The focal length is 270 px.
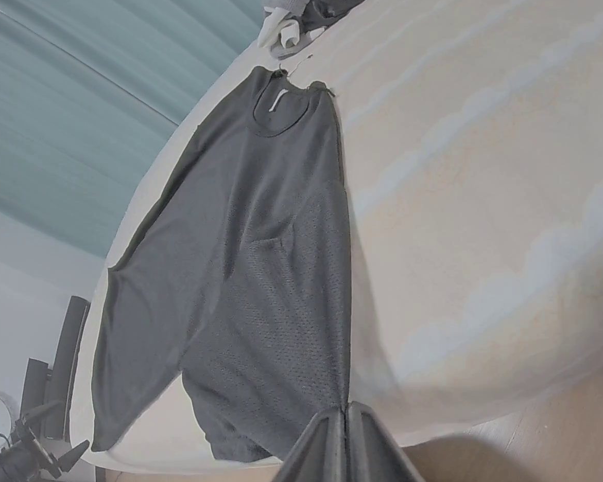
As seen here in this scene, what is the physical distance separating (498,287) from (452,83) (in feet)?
0.392

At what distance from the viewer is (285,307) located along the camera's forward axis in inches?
5.13

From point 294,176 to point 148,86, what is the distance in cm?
178.1

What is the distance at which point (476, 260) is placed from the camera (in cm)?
8.5

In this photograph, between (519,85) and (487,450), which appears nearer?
(519,85)

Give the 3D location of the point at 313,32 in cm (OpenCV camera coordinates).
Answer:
(0.9, -32.7, 36.4)

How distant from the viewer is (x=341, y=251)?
121 millimetres

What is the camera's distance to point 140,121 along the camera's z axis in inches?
61.20

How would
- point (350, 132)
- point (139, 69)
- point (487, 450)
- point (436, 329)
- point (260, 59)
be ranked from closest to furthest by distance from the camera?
point (436, 329)
point (350, 132)
point (487, 450)
point (260, 59)
point (139, 69)

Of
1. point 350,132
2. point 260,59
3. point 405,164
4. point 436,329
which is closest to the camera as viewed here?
point 436,329

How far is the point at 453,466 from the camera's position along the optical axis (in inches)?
12.14

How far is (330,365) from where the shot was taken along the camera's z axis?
0.101 metres

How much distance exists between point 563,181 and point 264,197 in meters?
0.177

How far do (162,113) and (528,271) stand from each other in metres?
1.971

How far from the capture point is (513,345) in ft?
0.241

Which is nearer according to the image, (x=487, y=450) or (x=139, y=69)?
(x=487, y=450)

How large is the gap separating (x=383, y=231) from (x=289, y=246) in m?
0.054

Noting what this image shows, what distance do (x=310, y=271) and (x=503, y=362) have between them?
3.65 inches

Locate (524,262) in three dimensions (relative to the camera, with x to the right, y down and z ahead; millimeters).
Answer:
(76, 6, 73)

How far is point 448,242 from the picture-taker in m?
0.094

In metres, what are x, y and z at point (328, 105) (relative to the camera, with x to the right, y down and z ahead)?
(0.019, -0.107, 0.200)

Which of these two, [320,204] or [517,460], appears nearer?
[320,204]

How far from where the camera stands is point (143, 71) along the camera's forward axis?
52.58 inches
